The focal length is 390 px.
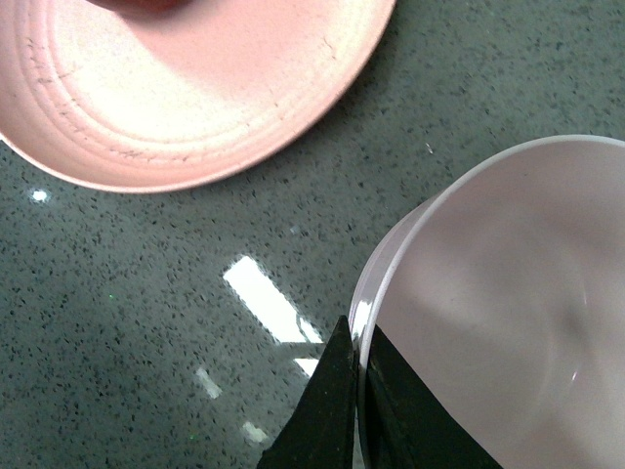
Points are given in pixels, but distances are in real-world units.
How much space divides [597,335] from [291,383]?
0.403 feet

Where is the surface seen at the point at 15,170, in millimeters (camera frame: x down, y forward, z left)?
(-38, 213, 165)

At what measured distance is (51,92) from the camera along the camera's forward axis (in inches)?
8.06

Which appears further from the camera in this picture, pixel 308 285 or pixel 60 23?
pixel 60 23

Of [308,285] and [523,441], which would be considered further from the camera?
[308,285]

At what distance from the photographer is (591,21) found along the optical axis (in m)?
0.175

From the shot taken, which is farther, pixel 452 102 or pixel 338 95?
pixel 452 102

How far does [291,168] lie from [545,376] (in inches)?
5.41

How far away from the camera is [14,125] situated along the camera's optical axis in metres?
0.188

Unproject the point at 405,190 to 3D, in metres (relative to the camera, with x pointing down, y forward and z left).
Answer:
(-0.023, 0.178, -0.042)

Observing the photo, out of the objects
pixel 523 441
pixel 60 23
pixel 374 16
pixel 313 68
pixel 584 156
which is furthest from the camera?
pixel 60 23

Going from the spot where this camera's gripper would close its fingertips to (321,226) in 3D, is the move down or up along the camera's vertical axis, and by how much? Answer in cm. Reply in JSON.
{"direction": "up", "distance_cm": 2.9}

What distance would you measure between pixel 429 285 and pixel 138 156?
15.1cm

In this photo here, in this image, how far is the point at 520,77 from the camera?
0.579 feet

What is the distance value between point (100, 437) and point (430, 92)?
0.229 m

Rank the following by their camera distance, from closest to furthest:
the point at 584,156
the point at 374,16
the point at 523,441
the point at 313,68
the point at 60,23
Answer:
the point at 584,156 → the point at 523,441 → the point at 374,16 → the point at 313,68 → the point at 60,23

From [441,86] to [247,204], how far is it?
108 millimetres

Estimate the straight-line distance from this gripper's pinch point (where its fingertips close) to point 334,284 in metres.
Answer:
0.078

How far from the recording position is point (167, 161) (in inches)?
7.44

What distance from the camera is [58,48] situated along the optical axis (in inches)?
8.29

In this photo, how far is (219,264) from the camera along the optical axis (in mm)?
187

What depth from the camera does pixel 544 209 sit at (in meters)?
0.131

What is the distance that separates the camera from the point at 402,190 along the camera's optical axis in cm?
17.9

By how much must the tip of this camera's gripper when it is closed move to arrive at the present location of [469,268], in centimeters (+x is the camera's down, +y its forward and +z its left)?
(-1.2, 4.6, -5.1)

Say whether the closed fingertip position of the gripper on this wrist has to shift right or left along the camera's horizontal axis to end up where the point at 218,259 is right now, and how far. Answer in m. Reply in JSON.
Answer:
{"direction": "left", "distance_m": 0.053}

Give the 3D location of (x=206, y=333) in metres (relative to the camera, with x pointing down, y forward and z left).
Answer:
(0.045, 0.184, 0.051)
